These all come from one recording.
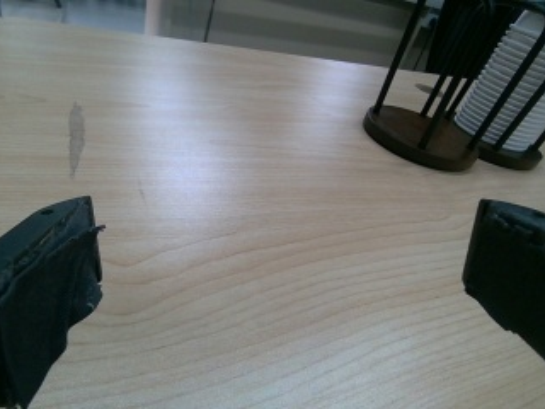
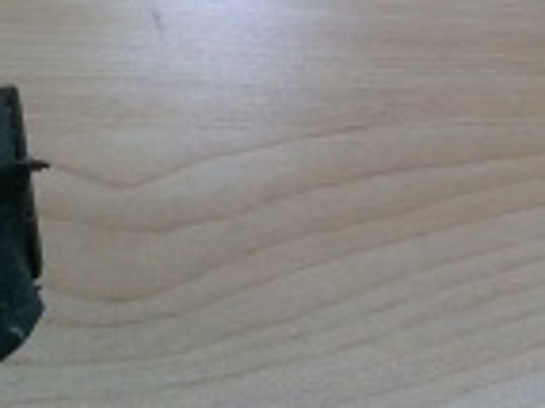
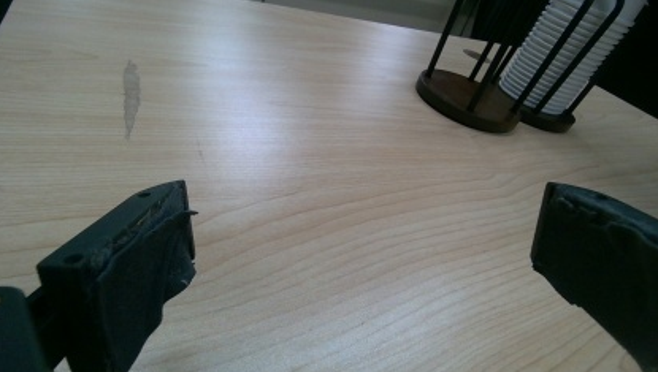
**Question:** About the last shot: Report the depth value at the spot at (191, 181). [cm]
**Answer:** Depth: 17.3 cm.

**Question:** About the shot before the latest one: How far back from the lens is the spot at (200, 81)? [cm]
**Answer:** I'd estimate 18.7 cm.

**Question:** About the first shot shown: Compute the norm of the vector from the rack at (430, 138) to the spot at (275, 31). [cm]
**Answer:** Straight line: 146.9 cm.

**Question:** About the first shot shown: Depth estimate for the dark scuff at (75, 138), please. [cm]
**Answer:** About 22.4 cm from the camera.

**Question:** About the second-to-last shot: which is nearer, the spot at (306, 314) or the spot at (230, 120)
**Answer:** The nearer one is the spot at (306, 314).

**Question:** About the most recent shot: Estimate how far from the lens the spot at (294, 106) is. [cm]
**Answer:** Somewhere near 25.7 cm.

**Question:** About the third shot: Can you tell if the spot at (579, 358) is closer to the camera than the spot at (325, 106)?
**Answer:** yes

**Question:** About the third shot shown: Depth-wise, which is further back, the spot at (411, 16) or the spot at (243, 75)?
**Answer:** The spot at (411, 16) sits farther back.

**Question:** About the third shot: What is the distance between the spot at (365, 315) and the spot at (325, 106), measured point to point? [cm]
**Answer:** The distance is about 17.4 cm.

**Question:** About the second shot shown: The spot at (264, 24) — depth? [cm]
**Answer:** That's 20.6 cm.

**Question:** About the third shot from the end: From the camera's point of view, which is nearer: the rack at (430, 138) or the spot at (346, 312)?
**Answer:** The spot at (346, 312), I think.

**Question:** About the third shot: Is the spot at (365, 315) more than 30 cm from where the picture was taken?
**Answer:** no

